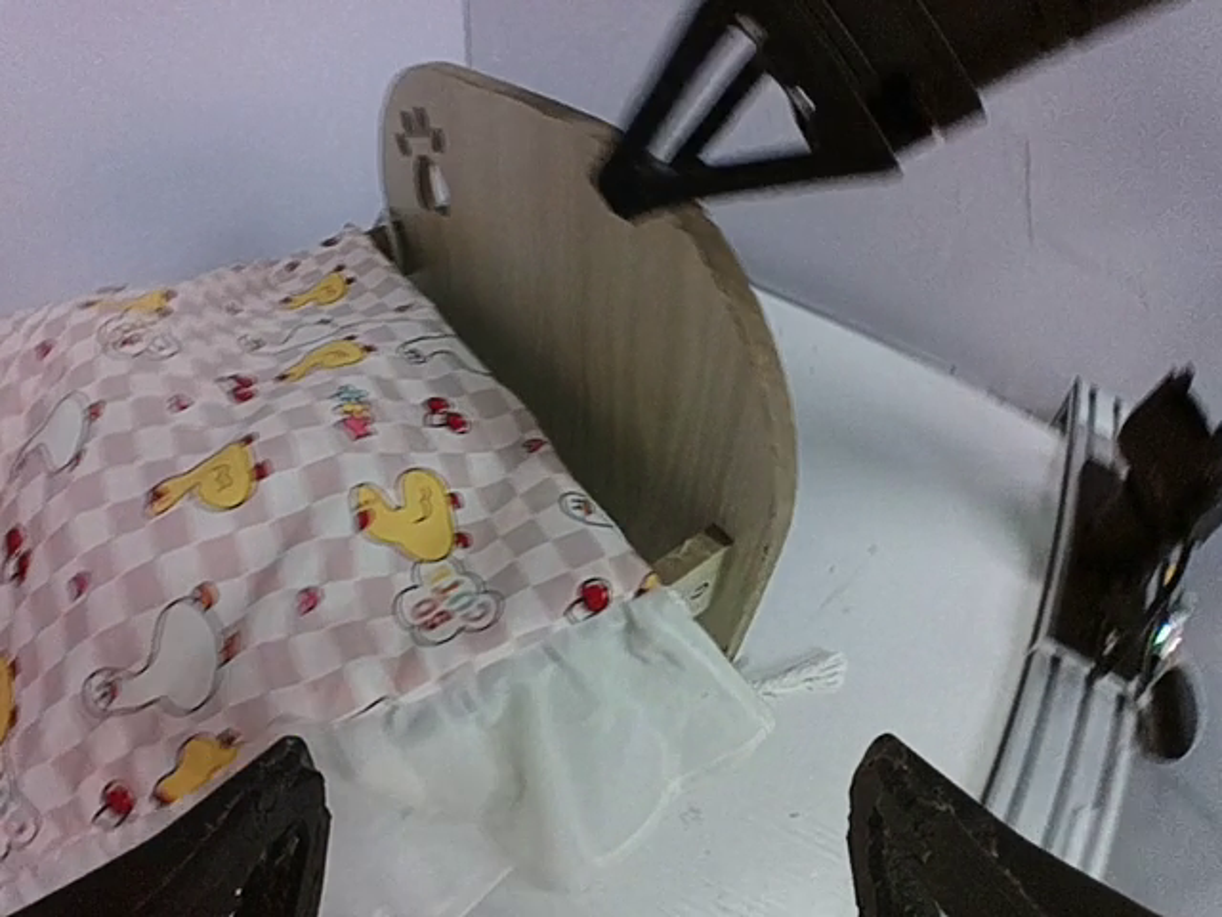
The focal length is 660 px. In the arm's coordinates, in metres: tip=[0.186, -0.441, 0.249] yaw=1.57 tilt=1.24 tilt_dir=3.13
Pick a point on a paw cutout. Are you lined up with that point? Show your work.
Paw cutout: pixel (424, 151)
Where the gripper would land if it went straight down: (573, 910)
Error right in the image ~ -0.091 m
Error up in the image ~ 0.315 m
Image right, in the arm's axes = (cos(yaw), sin(yaw)) = (cos(1.57), sin(1.57)) = (0.001, 1.000)
Image up, in the arm's axes = (-sin(yaw), cos(yaw)) = (-1.000, 0.001)
Move = error right * image right + error up * image up = -0.091 * (0.001, 1.000) + 0.315 * (-1.000, 0.001) = (-0.315, -0.091) m
Target = tip + move = (0.186, -0.441) + (-0.315, -0.091) = (-0.129, -0.532) m
Length of the move = sqrt((-0.315)**2 + (-0.091)**2) = 0.328 m
Lined up (within 0.02 m)? 0.328 >= 0.02, so no
